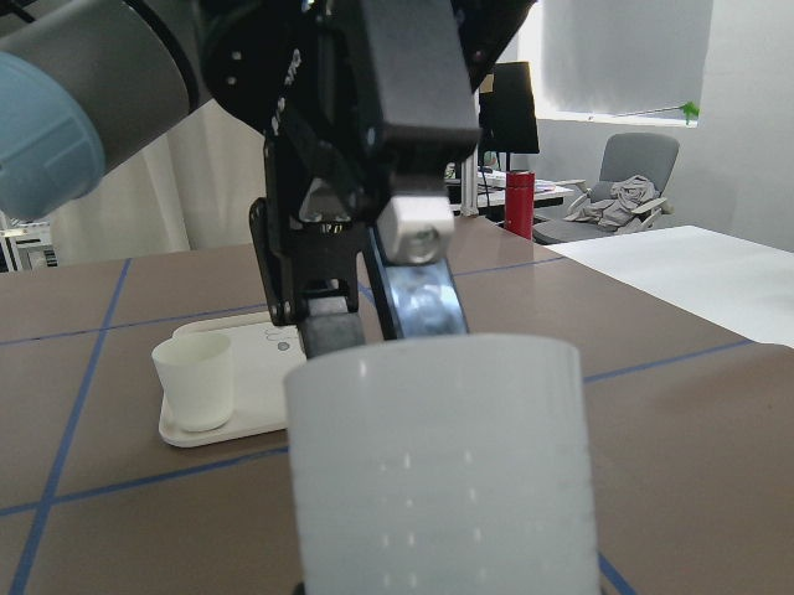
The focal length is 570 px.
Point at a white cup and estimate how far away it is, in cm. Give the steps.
Position in the image: (194, 360)
Edge pixels: (189, 333), (198, 430)
Size in the image = √((198 − 189)² + (430 − 333)²) = 97 px
Physical size ≈ 10.1 cm
Distance from the camera = focal length × physical size / size in the image = 570 × 10.1 / 97 = 59.4 cm
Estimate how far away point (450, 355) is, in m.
0.109
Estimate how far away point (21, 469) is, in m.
0.537
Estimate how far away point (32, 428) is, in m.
0.603
